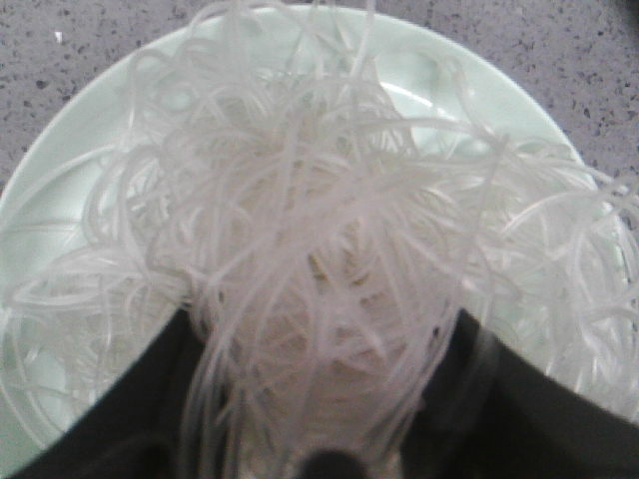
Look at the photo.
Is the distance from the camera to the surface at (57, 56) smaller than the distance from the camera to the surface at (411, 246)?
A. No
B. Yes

A. No

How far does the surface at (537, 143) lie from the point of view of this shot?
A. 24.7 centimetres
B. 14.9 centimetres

B. 14.9 centimetres

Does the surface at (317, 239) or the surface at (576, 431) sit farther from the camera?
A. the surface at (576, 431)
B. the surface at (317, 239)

B. the surface at (317, 239)

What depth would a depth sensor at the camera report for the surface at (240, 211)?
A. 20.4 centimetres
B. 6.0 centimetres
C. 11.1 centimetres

C. 11.1 centimetres

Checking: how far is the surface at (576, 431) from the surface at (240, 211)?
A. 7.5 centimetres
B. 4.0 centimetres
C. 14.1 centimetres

A. 7.5 centimetres

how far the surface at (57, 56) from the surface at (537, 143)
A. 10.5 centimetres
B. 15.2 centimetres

B. 15.2 centimetres

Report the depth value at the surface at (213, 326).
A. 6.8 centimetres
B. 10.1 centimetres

B. 10.1 centimetres

